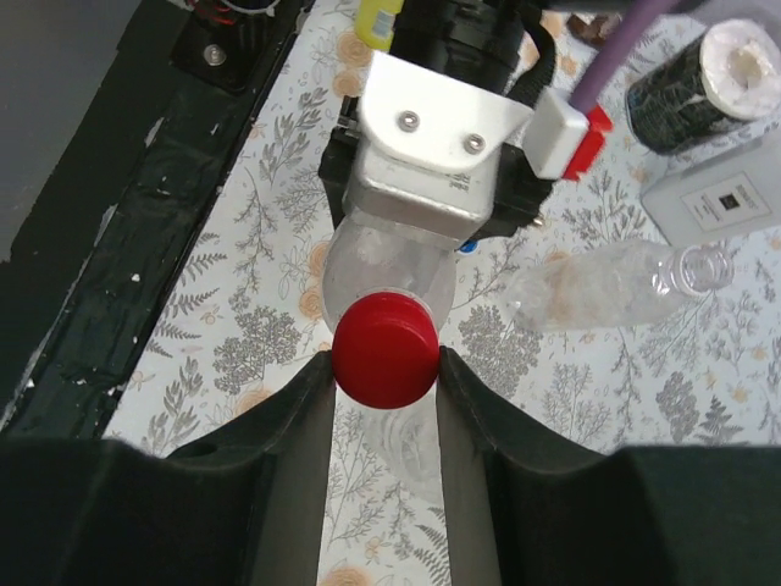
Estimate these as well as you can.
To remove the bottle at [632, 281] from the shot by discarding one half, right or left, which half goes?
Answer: Right
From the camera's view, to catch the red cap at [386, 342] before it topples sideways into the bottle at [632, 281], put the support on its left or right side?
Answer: Right
